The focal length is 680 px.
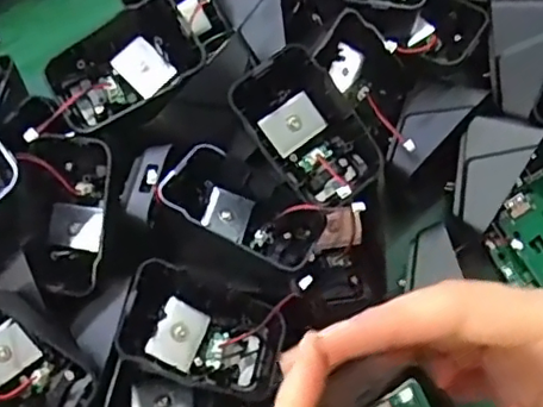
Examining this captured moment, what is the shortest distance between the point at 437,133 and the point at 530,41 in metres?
0.07

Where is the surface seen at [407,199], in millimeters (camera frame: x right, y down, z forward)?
(72, -2, 356)

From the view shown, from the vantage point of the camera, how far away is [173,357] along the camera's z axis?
0.29 meters

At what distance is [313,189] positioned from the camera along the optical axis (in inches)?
12.19

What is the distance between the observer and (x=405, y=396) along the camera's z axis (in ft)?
0.68

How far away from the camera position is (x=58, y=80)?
32.2 centimetres

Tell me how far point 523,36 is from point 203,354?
220mm

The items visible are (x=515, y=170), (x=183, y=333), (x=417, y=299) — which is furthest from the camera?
(x=515, y=170)

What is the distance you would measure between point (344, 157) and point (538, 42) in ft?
0.39

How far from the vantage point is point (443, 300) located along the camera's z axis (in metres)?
0.21

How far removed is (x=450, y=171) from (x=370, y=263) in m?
0.06

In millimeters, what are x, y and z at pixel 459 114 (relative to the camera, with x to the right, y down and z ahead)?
(93, -44, 333)

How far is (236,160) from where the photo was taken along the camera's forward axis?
0.32 metres

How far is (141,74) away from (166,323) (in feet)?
0.39

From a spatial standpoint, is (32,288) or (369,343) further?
(32,288)

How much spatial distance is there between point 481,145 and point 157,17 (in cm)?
16.9

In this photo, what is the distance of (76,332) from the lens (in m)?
0.30

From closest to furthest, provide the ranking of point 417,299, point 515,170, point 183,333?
1. point 417,299
2. point 183,333
3. point 515,170

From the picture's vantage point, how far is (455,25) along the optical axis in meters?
0.35

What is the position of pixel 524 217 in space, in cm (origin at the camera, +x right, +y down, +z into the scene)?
(13.1, 0.7, 34.7)

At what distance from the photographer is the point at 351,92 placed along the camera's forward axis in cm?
36.3

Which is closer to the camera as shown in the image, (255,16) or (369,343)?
(369,343)

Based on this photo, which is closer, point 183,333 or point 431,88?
point 183,333
